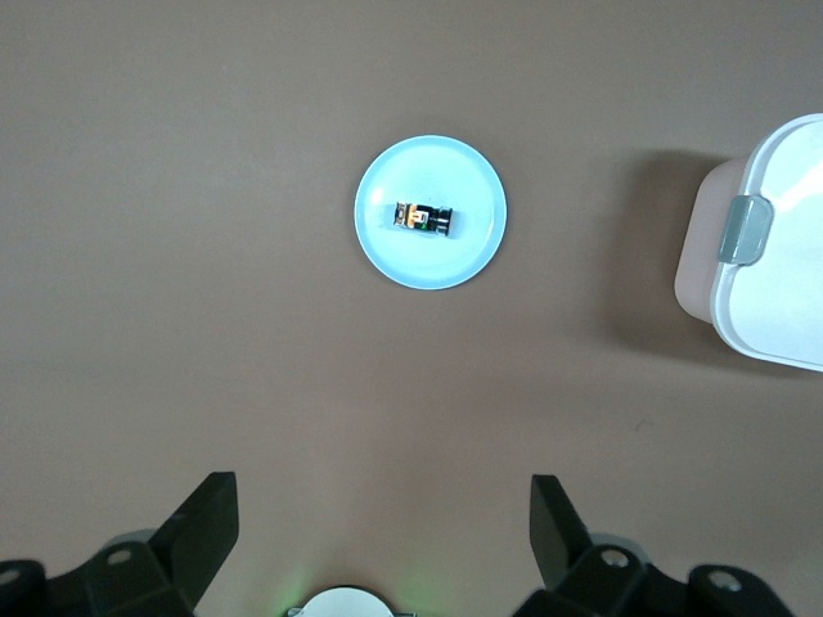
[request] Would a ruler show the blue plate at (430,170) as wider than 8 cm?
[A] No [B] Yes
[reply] B
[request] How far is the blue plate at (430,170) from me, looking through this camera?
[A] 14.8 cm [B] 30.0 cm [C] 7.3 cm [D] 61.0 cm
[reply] D
